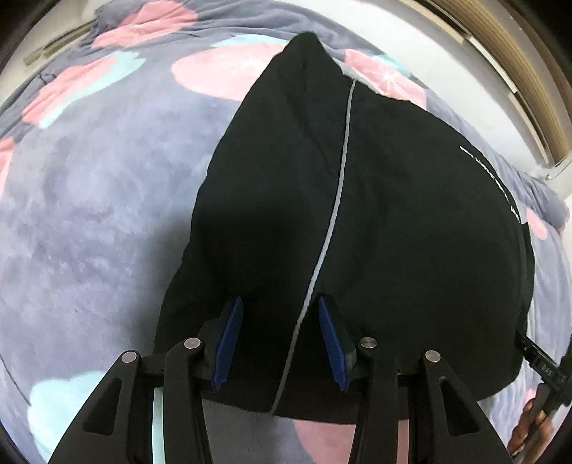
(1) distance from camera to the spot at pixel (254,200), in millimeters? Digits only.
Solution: 127
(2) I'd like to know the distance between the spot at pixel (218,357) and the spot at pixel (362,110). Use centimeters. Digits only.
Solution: 21.8
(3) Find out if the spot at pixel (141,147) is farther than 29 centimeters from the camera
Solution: Nope.
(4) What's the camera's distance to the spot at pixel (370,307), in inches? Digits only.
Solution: 4.7
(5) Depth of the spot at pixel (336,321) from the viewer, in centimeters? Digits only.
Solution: 8.9
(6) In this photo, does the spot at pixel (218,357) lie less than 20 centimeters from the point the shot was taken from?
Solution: Yep.
